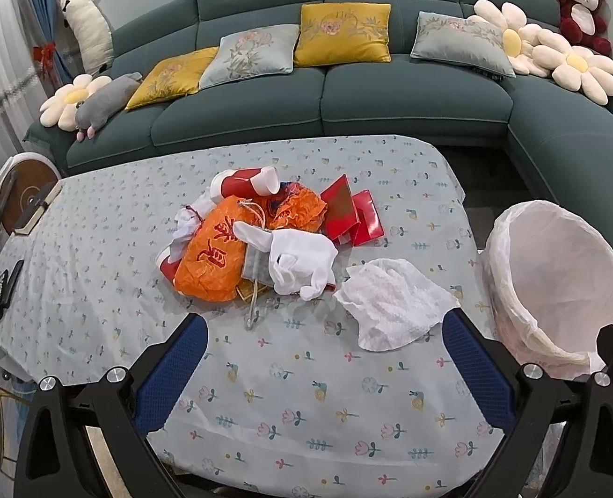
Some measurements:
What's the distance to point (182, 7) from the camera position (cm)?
About 107.9 cm
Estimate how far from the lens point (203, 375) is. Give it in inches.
About 11.4 in
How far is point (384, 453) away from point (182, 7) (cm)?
About 192.6 cm
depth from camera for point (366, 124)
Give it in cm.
About 87.0 cm
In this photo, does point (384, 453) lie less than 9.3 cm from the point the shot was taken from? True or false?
False
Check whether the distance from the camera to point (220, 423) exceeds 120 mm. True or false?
True
